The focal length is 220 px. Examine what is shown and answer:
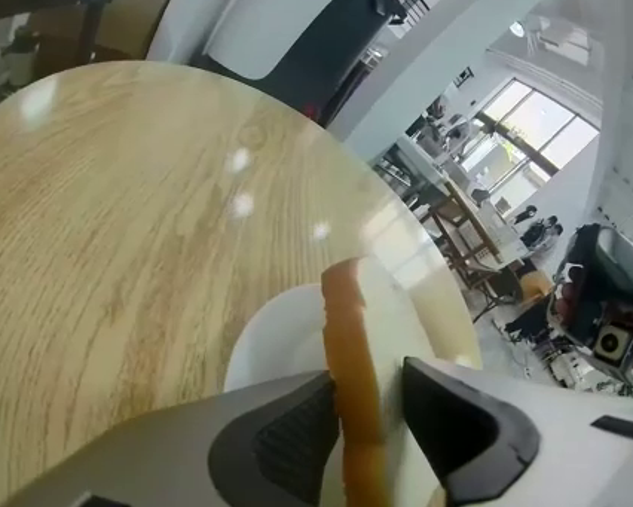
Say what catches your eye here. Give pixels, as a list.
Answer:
- plate (262, 347)

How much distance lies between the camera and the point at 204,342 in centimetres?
10.7

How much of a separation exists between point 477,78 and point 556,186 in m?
4.00

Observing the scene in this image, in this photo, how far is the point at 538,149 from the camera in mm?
3205

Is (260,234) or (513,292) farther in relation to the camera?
(513,292)

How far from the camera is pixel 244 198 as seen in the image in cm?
18.6

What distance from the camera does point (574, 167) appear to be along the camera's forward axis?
2493mm

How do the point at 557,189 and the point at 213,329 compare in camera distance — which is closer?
the point at 213,329

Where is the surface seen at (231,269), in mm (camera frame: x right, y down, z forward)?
(-53, 10, 141)

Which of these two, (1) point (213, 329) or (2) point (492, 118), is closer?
(1) point (213, 329)

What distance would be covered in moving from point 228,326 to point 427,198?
0.88m

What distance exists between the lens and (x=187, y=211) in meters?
0.15

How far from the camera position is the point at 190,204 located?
0.15m

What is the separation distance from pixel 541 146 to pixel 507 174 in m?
1.08

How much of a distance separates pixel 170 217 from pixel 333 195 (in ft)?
0.63

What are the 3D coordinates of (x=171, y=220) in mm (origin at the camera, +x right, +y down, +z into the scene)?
(-91, -20, 135)

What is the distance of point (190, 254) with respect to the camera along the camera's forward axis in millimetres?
130

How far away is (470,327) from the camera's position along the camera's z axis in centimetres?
27.2
